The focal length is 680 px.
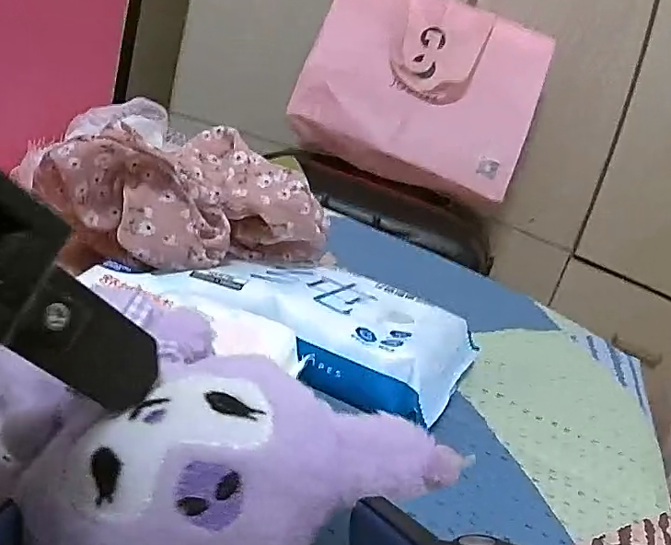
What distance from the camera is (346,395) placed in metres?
0.230

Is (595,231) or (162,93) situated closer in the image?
(595,231)

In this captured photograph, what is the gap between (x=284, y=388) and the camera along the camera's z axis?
5.88 inches

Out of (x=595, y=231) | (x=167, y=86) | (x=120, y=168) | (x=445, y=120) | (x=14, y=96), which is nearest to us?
(x=120, y=168)

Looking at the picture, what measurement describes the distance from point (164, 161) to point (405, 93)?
71.4 cm

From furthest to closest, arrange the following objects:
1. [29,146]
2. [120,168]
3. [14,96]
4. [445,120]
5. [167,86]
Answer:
[167,86] → [445,120] → [29,146] → [14,96] → [120,168]

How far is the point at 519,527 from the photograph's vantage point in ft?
0.678

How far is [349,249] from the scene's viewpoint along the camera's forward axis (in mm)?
368

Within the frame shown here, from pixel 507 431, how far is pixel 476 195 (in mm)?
660

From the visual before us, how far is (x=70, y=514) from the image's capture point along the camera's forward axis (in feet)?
0.389

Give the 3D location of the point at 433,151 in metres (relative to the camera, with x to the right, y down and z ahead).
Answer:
(0.132, -0.159, 0.891)

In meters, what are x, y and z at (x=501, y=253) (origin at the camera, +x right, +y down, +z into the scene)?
(0.266, -0.034, 1.079)

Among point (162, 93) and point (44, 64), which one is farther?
point (162, 93)

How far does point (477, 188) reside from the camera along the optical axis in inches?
34.71

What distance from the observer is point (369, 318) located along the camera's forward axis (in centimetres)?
24.9

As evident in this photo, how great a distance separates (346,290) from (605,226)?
873mm

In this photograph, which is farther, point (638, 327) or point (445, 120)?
point (638, 327)

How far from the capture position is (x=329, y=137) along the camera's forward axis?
3.054 ft

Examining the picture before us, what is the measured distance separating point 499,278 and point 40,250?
3.438ft

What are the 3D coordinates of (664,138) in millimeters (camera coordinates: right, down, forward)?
(512, -213, 959)

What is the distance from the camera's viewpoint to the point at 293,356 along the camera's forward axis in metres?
0.220

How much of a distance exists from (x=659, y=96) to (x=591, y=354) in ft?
2.476

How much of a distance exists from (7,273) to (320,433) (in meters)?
0.077
